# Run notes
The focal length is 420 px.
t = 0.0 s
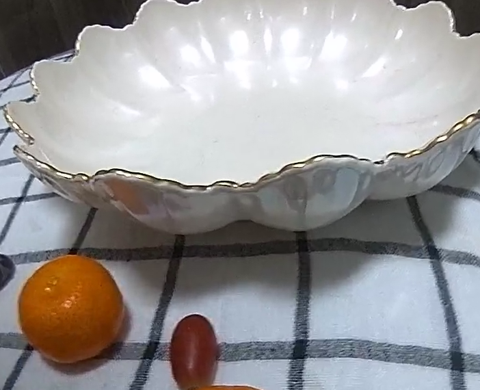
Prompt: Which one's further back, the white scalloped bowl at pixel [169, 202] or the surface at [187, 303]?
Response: surface at [187, 303]

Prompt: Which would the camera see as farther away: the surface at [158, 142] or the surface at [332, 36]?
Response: surface at [332, 36]

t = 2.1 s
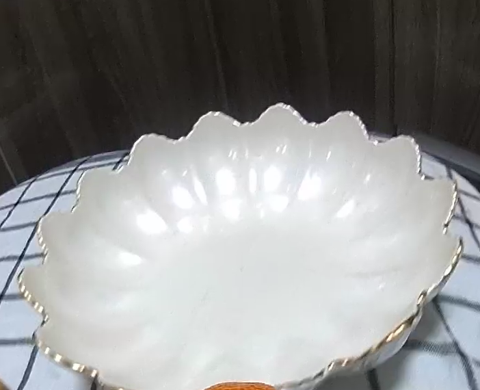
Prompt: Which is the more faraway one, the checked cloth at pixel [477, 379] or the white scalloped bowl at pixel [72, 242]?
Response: white scalloped bowl

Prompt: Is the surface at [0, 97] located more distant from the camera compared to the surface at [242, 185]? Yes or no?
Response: yes

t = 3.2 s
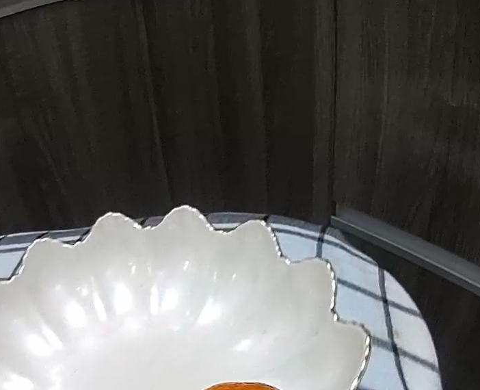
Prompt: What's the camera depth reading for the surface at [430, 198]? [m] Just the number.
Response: 0.44

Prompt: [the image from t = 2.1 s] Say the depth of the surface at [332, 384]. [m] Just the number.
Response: 0.21

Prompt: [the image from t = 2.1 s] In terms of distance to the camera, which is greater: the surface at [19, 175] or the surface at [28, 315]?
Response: surface at [19, 175]

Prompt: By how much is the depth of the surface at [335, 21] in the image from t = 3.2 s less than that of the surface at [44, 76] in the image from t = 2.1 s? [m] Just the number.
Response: 0.16

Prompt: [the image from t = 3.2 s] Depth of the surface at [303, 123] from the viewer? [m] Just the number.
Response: 0.54

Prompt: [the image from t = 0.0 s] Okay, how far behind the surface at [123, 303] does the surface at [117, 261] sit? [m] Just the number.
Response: 0.04

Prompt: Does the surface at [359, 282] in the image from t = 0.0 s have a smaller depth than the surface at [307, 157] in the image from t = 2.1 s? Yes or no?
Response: yes

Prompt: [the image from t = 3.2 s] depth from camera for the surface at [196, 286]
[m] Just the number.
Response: 0.31

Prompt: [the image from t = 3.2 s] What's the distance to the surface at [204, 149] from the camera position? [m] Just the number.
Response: 0.71

